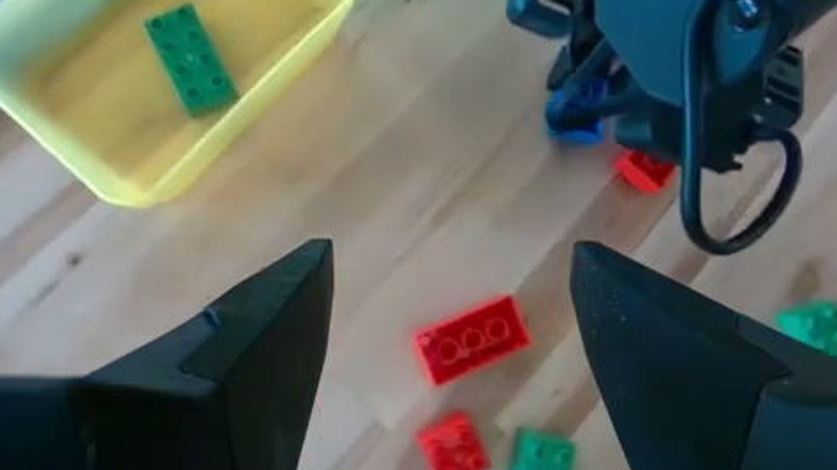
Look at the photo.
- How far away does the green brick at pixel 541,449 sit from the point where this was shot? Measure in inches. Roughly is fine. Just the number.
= 13
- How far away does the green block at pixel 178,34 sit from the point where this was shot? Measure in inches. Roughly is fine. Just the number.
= 14
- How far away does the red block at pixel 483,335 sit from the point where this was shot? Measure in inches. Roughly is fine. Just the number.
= 14
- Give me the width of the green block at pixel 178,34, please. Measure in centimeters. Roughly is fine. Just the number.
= 3
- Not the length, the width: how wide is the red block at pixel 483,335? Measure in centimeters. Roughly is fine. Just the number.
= 3
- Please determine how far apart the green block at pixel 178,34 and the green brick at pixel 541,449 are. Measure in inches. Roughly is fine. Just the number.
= 13
